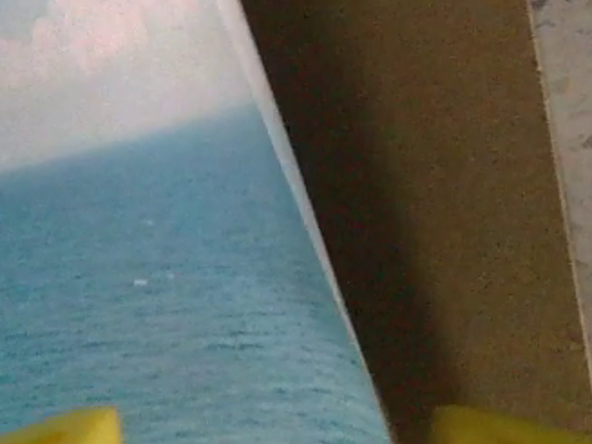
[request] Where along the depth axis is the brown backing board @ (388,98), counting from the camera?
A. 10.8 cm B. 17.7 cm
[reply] A
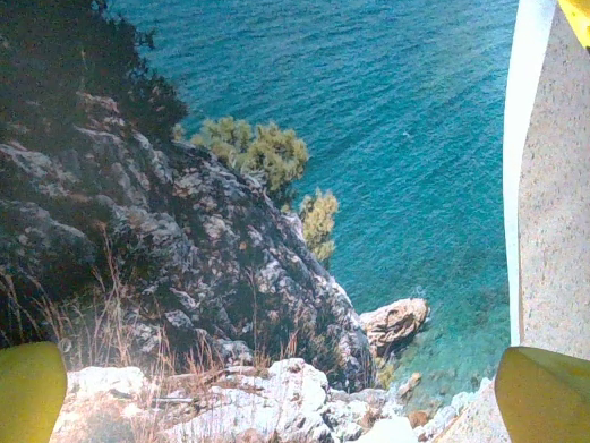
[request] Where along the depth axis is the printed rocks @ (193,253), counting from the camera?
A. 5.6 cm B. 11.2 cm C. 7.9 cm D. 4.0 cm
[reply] B
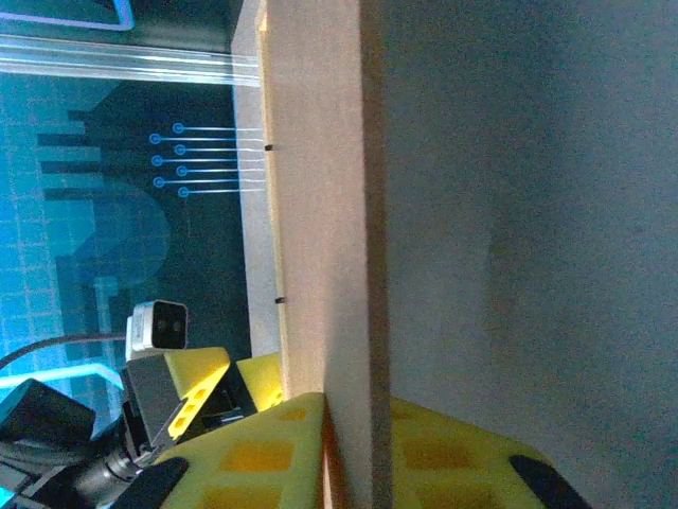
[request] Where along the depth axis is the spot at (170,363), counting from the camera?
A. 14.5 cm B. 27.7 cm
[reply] B
